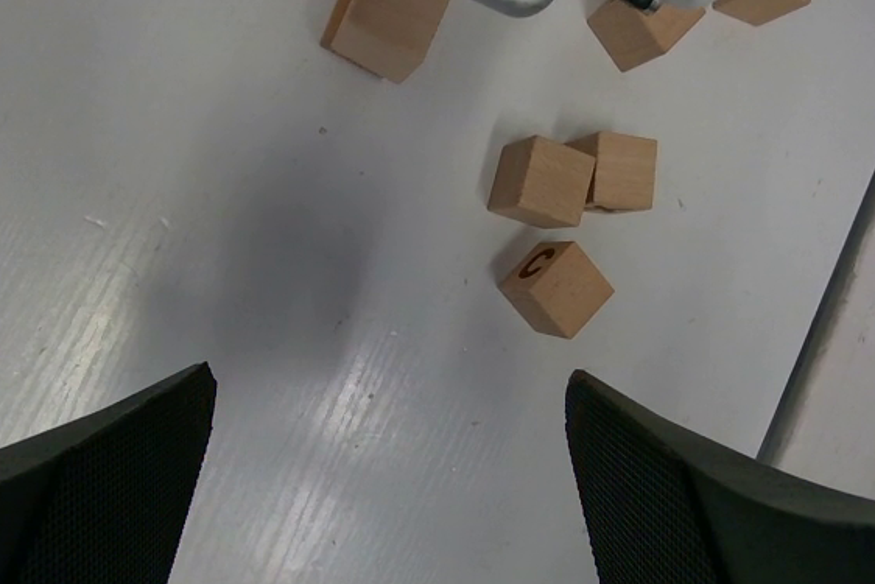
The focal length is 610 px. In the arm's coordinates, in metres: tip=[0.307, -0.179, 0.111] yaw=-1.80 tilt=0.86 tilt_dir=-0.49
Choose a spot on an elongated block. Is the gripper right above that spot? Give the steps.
Elongated block: pixel (390, 8)
Spot straight below the gripper: (325, 337)
Error right in the picture ~ 0.014 m
Error up in the picture ~ 0.115 m
Picture right, in the arm's axes = (cos(yaw), sin(yaw)) = (cos(-1.80), sin(-1.80)) = (-0.227, -0.974)
Picture up, in the arm's axes = (-sin(yaw), cos(yaw)) = (0.974, -0.227)
Move = error right * picture right + error up * picture up = 0.014 * (-0.227, -0.974) + 0.115 * (0.974, -0.227) = (0.109, -0.040) m
Goal = tip + move = (0.307, -0.179) + (0.109, -0.040) = (0.416, -0.219) m
Distance to move = sqrt(0.109**2 + (-0.040)**2) = 0.116 m
Lined up (within 0.02 m)? 0.116 >= 0.02, so no
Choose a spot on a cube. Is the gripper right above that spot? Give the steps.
Cube: pixel (556, 288)
Spot straight below the gripper: (325, 337)
Error right in the picture ~ 0.090 m
Error up in the picture ~ 0.021 m
Picture right, in the arm's axes = (cos(yaw), sin(yaw)) = (cos(-1.80), sin(-1.80)) = (-0.227, -0.974)
Picture up, in the arm's axes = (-sin(yaw), cos(yaw)) = (0.974, -0.227)
Move = error right * picture right + error up * picture up = 0.090 * (-0.227, -0.974) + 0.021 * (0.974, -0.227) = (0.000, -0.092) m
Goal = tip + move = (0.307, -0.179) + (0.000, -0.092) = (0.307, -0.271) m
Distance to move = sqrt(0.000**2 + (-0.092)**2) = 0.092 m
Lined up (within 0.02 m)? 0.092 >= 0.02, so no
